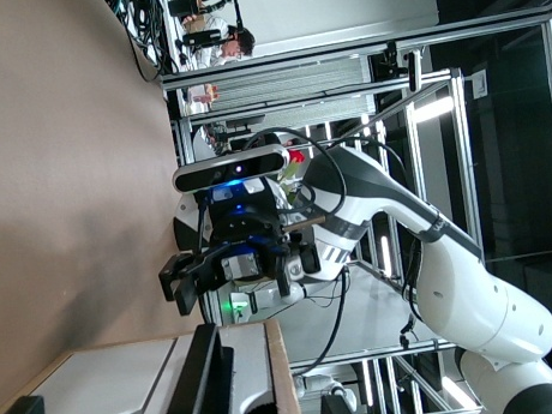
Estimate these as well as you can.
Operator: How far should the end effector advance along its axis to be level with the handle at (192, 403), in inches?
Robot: 1.3
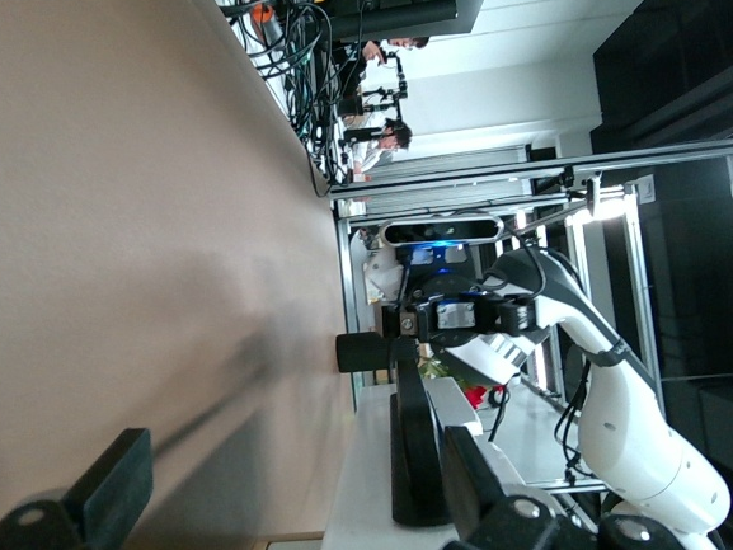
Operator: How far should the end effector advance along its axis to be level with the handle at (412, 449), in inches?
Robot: 4.4
